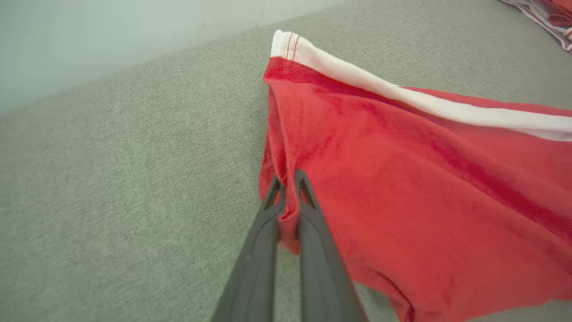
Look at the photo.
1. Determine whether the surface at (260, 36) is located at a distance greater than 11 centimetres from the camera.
yes
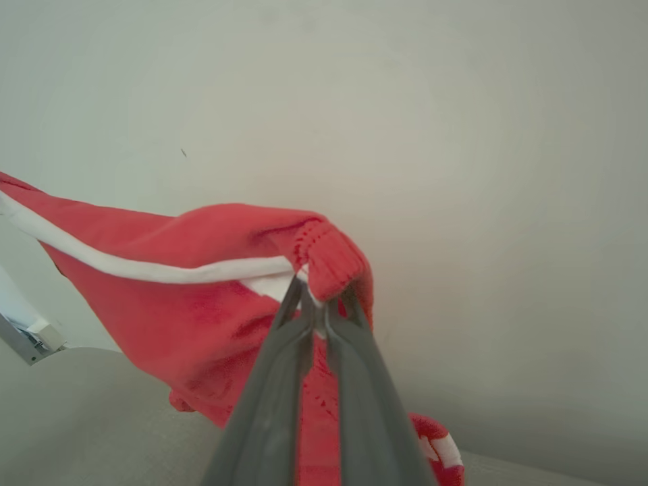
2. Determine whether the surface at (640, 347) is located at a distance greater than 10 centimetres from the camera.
yes
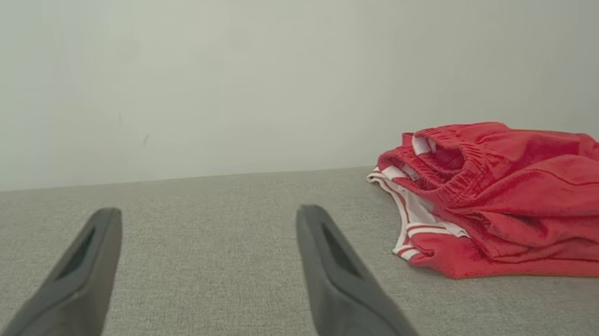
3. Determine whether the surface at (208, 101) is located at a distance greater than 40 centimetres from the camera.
yes
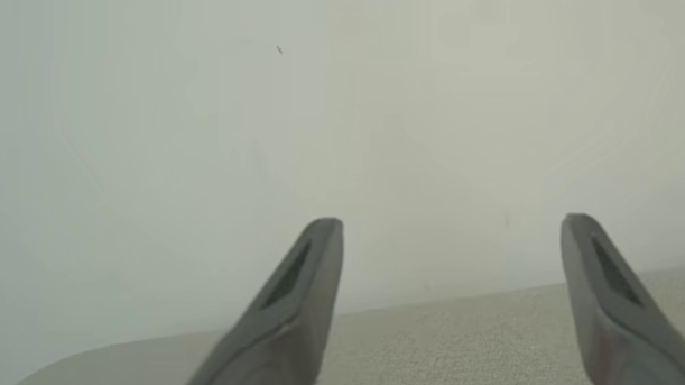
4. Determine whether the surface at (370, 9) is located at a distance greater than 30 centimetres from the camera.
yes
